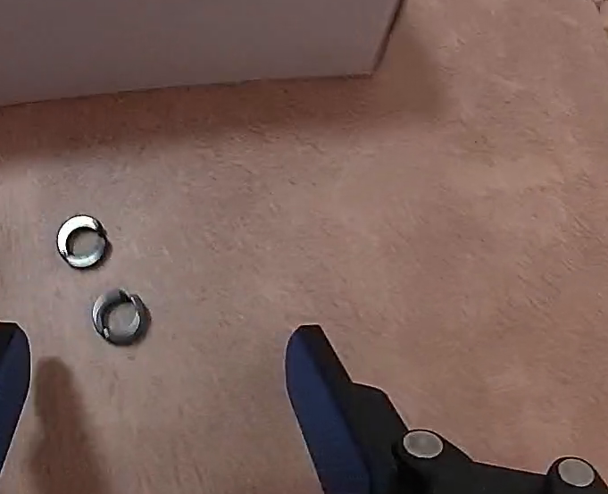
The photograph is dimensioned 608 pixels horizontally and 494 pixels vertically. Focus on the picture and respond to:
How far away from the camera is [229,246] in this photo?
0.471 ft

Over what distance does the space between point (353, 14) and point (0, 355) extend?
0.118m

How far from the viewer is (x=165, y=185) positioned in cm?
14.6

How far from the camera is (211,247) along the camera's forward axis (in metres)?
0.143

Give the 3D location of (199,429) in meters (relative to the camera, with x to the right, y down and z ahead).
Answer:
(-0.024, 0.045, 0.129)

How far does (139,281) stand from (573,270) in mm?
129

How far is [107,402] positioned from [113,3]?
0.098m

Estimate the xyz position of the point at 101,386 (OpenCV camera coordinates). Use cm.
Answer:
(-4.9, 3.6, 12.8)

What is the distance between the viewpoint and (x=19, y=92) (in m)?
0.140

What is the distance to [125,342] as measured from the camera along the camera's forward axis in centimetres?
13.1

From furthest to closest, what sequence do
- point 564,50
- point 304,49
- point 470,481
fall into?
point 564,50 > point 304,49 > point 470,481

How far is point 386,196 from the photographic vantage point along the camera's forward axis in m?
0.155

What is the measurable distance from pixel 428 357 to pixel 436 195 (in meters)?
0.046

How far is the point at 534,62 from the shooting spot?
180 mm

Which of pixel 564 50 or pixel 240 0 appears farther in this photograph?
pixel 564 50

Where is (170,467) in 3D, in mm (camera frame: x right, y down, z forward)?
(-30, 55, 125)

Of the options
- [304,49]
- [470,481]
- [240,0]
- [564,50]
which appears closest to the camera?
[470,481]

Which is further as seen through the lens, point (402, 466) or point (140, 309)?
point (140, 309)

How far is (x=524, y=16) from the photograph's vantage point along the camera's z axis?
187mm

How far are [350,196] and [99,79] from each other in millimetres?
78

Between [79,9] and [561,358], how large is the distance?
0.161 m

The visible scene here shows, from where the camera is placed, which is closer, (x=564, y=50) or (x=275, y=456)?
(x=275, y=456)

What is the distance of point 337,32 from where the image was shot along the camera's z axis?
142mm
